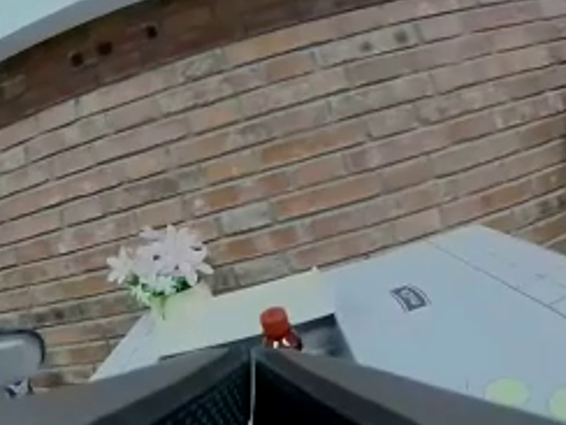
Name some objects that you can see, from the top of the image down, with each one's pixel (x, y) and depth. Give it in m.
- white flower bouquet: [168, 263], 0.604 m
- red-capped bottle: [277, 328], 0.359 m

